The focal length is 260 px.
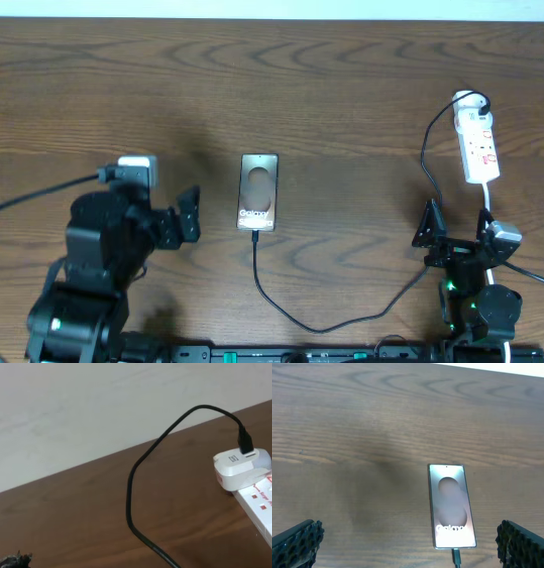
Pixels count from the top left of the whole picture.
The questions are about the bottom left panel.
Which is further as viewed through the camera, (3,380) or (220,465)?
(3,380)

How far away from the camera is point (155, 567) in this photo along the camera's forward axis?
29.9 centimetres

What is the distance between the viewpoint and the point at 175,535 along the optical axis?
333 mm

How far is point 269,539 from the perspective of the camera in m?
0.260

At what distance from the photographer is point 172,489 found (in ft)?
1.389

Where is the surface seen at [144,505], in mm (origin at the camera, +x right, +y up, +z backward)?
(14, -65, -411)

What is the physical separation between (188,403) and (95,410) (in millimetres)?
213

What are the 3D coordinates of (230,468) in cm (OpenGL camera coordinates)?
(12.0, -0.3, -32.0)

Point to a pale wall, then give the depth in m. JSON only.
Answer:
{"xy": [57, 409], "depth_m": 0.580}

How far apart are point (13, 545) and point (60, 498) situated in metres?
0.127

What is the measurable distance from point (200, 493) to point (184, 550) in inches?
4.35

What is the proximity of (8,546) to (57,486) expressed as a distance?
173 millimetres

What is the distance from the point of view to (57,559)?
37.2cm

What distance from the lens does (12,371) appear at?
0.543m

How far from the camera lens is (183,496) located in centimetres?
39.8

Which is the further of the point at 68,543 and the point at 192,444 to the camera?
the point at 192,444

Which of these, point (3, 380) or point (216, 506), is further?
point (3, 380)

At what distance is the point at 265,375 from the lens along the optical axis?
56.6 cm
